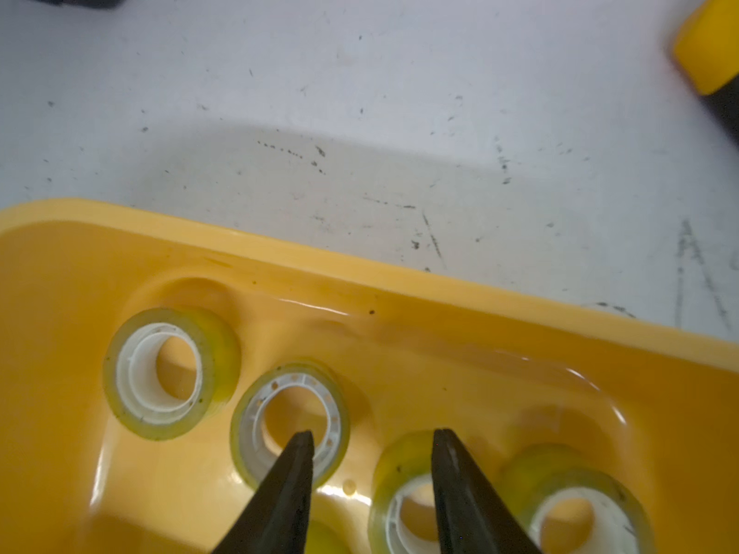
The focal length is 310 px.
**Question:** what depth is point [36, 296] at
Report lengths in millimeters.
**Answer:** The camera is 105 mm from point [36, 296].

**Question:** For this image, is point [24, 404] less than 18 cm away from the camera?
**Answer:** yes

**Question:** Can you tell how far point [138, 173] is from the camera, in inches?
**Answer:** It's about 5.8 in away.

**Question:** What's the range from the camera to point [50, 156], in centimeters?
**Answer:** About 15.2 cm from the camera.

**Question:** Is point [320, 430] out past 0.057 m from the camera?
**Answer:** yes

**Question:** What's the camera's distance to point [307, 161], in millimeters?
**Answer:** Maybe 143 mm.

